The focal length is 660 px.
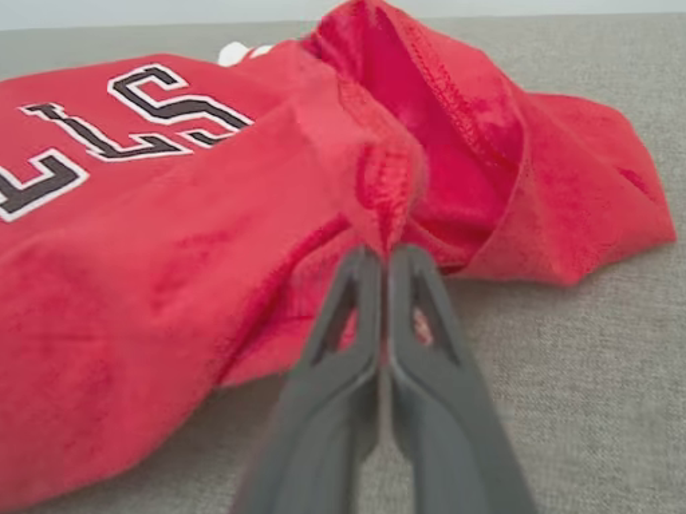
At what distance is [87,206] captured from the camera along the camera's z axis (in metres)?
0.194

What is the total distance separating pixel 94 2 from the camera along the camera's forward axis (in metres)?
0.698

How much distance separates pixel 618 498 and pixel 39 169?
0.188 metres

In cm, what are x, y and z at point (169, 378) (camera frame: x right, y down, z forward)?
(-4.0, 2.8, 15.7)

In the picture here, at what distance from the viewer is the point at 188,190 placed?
0.572 feet

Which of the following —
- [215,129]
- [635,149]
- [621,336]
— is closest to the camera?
[621,336]

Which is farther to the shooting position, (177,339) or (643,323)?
(643,323)

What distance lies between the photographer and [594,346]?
0.574 feet

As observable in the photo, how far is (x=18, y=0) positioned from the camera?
0.735m

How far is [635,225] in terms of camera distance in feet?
0.613

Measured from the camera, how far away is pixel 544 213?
0.176 meters

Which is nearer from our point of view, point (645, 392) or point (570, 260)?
point (645, 392)

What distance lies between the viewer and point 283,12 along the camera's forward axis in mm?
622

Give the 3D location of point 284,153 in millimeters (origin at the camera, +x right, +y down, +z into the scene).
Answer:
(-15, -28, 177)

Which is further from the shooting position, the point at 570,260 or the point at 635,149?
the point at 635,149

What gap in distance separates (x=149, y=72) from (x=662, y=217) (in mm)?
193

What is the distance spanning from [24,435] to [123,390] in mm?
26

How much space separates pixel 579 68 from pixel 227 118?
16.9cm

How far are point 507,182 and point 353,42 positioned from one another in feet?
0.215

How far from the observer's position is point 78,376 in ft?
0.527

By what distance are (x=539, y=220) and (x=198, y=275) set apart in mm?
90

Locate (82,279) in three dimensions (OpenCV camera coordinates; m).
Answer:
(-0.061, 0.005, 0.160)

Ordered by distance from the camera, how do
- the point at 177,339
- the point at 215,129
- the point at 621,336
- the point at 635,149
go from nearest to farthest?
the point at 177,339 < the point at 621,336 < the point at 635,149 < the point at 215,129
